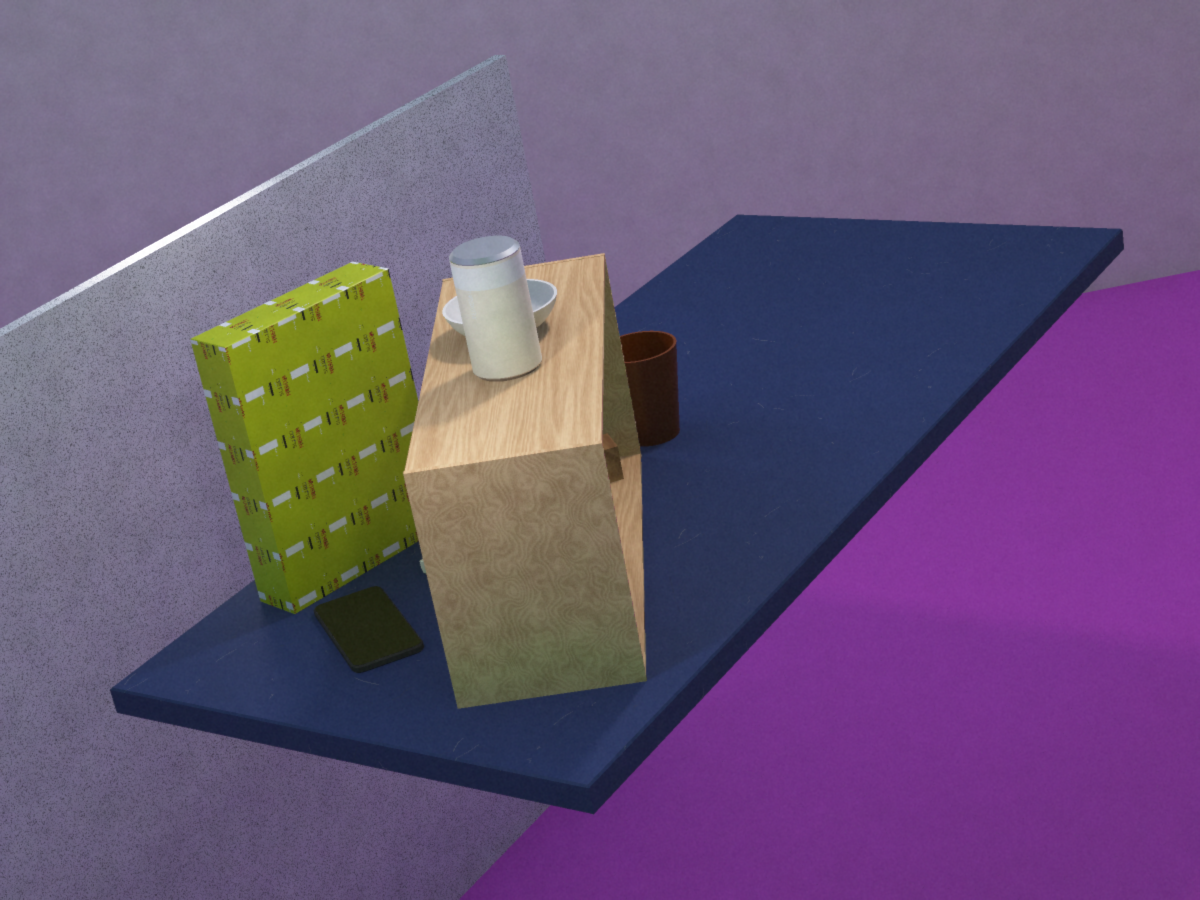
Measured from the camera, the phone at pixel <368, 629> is 7 feet away.
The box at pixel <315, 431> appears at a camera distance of 7 feet.
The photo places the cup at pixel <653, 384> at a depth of 8 feet.
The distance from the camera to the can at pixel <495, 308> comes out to 7 feet.
